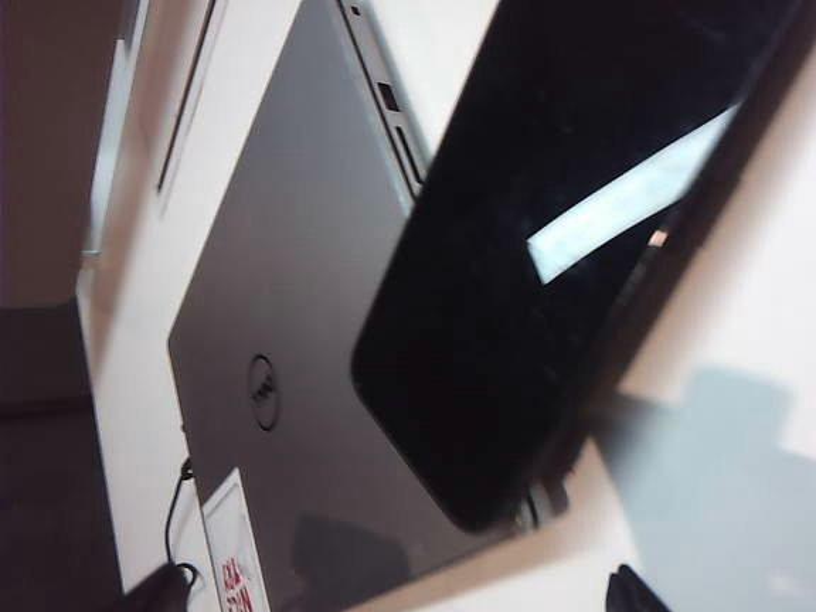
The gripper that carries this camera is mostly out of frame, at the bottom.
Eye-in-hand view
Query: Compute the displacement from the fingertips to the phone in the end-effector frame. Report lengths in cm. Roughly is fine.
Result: right by 3 cm, then up by 2 cm, then forward by 9 cm
